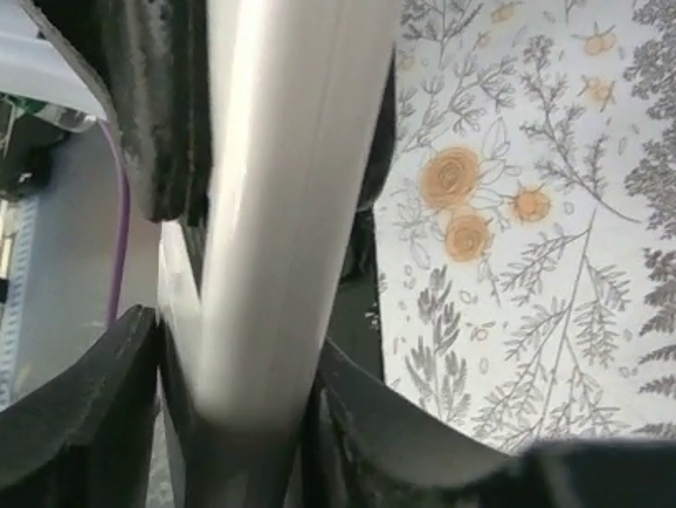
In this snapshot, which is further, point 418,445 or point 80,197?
point 80,197

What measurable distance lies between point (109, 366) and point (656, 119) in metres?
0.338

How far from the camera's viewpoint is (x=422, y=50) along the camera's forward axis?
1.575 ft

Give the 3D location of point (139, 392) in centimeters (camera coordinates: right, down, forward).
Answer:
(-3.0, 2.1, 10.6)

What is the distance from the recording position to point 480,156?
0.428m

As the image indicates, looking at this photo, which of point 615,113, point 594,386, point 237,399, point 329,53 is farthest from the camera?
point 615,113

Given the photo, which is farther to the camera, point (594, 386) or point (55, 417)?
point (594, 386)

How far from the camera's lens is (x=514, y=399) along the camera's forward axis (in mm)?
375

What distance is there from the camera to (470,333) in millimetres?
400

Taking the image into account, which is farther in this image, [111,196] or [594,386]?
[111,196]

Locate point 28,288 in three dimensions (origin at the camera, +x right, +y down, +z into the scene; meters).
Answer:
(-0.338, 0.039, 0.742)

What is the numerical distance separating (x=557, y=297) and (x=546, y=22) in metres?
0.162

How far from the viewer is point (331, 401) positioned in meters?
0.093

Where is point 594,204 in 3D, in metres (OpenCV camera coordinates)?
(0.125, -0.025, 0.379)

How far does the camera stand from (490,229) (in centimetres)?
41.1

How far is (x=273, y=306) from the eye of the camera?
0.280ft

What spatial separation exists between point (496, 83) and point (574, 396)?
18.5 cm

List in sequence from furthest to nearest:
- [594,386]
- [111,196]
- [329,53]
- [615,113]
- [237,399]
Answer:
[111,196]
[615,113]
[594,386]
[237,399]
[329,53]

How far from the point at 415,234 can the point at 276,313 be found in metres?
0.360

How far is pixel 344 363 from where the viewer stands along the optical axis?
0.354 feet

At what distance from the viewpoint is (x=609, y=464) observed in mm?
36

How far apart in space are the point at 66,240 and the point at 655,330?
0.565 meters

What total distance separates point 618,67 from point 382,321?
18.6 centimetres
